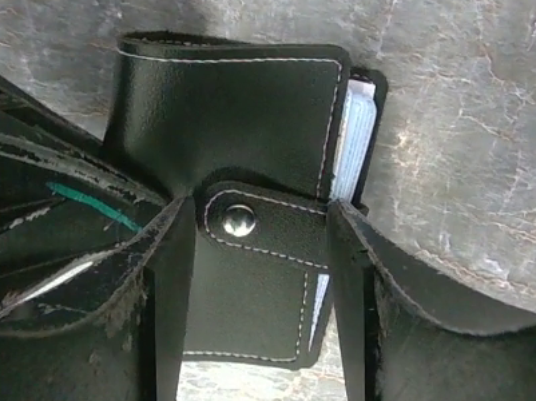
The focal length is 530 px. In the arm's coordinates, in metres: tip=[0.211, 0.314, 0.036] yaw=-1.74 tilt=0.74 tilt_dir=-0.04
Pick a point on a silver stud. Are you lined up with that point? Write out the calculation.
Silver stud: at (239, 221)
Going straight down, the gripper lands at: (259, 210)
Gap right in the picture ≈ -0.007 m
Gap up in the picture ≈ -0.003 m
Picture right, in the arm's axes = (cos(yaw), sin(yaw)) = (cos(-1.74), sin(-1.74)) = (-0.168, -0.986)
Picture up, in the arm's axes = (-sin(yaw), cos(yaw)) = (0.986, -0.168)
Move = gap right × picture right + gap up × picture up = -0.007 × (-0.168, -0.986) + (-0.003) × (0.986, -0.168) = (-0.002, 0.007) m
Target = tip + move = (0.211, 0.314) + (-0.002, 0.007) = (0.209, 0.321) m
Length of the move = √((-0.002)² + 0.007²) = 0.007 m
Lined up (within 0.02 m)? 0.007 < 0.02, so yes
